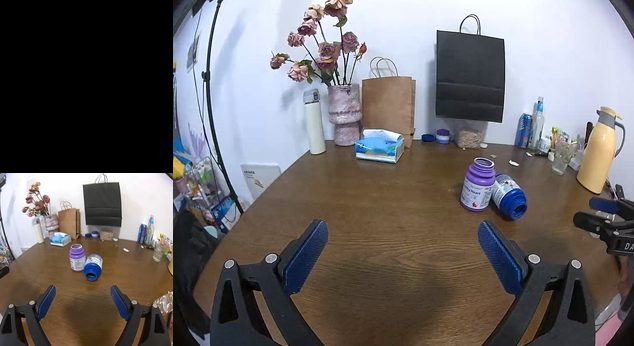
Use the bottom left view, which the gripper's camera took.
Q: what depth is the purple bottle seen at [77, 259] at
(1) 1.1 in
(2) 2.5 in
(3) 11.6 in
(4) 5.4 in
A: 3
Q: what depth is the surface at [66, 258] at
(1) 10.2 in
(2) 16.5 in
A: 2
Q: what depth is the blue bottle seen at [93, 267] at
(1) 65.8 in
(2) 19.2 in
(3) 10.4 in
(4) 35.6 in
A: 3
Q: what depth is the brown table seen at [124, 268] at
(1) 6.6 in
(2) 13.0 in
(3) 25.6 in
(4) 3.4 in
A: 2
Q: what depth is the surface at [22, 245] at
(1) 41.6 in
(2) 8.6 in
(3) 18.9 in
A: 1
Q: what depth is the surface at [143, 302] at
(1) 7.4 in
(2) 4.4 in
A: 1
